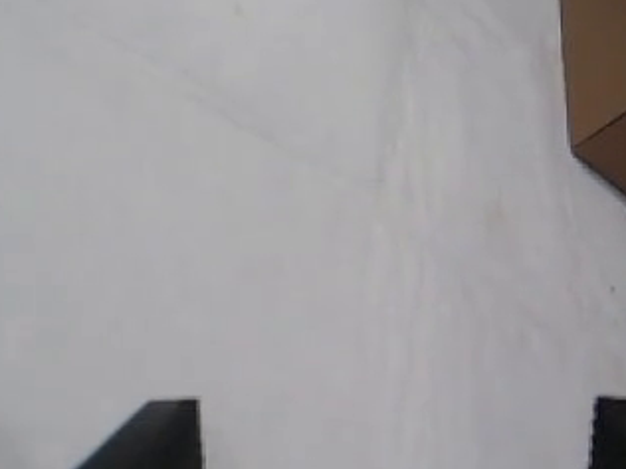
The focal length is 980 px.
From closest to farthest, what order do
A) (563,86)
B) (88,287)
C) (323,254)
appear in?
(88,287) → (323,254) → (563,86)

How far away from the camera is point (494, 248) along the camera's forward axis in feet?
1.181

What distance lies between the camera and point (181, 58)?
0.992 feet

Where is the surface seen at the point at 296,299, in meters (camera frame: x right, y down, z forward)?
(-0.005, 0.019, 0.283)

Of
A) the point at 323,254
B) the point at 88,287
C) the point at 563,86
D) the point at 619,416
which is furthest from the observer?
the point at 563,86

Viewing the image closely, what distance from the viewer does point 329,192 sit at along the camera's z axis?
1.037 feet

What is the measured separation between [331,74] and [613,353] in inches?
6.06

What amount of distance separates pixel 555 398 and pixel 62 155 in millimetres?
186

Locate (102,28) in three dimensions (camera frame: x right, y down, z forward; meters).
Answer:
(-0.061, -0.060, 0.288)

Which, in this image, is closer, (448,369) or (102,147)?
(102,147)

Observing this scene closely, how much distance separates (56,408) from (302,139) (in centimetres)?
13.1

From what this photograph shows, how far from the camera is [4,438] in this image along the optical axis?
0.211 meters

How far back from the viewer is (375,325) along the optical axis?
29.8 cm

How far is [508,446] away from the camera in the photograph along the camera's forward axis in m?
0.308

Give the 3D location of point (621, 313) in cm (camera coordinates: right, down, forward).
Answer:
(12.6, 3.3, 39.5)

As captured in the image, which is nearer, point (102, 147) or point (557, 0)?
point (102, 147)

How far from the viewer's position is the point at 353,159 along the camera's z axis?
333 millimetres

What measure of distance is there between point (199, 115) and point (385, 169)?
76mm

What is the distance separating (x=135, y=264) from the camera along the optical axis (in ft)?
0.831

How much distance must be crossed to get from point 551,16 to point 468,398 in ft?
0.871

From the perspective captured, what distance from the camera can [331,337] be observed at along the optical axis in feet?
0.931

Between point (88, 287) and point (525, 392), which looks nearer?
point (88, 287)

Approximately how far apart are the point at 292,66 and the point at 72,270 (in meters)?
0.127
